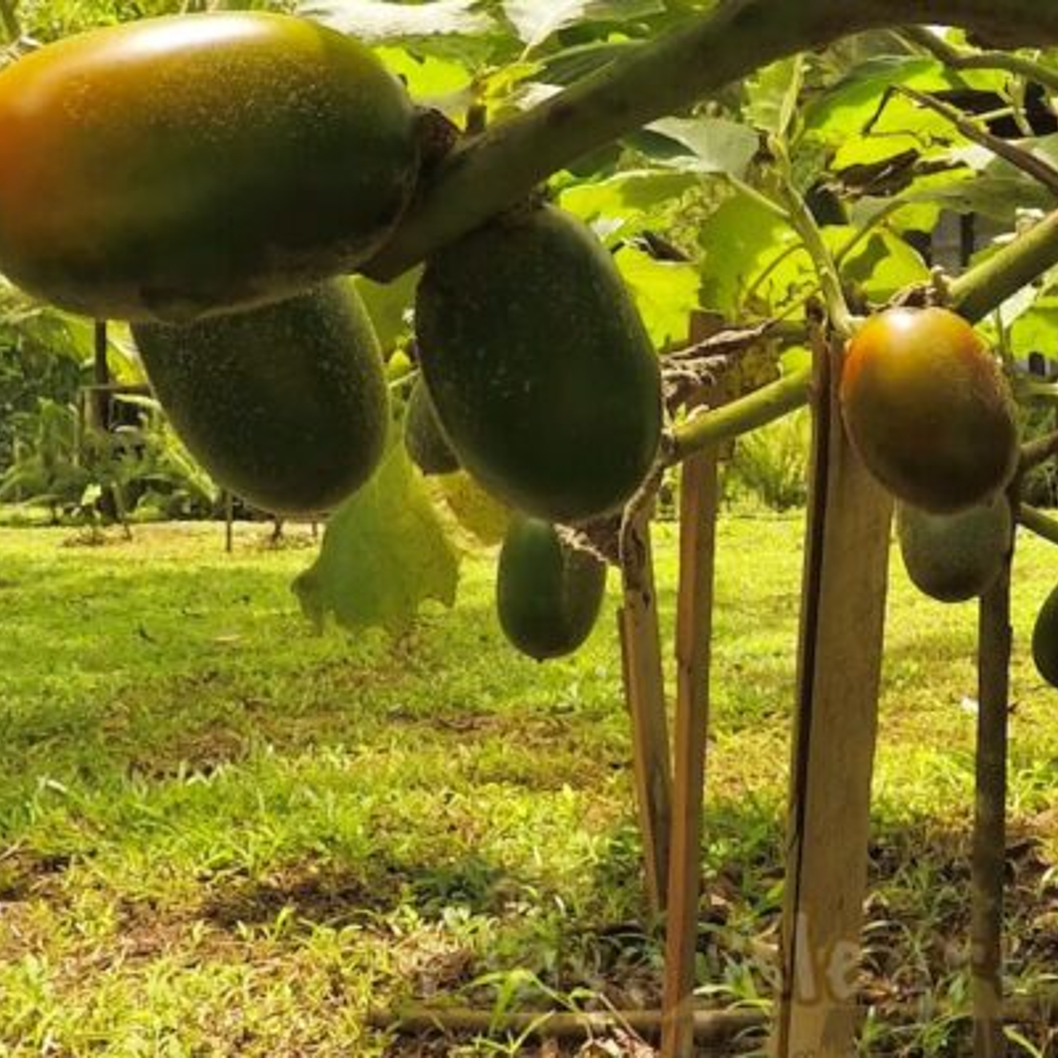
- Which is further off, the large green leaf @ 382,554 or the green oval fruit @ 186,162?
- The large green leaf.
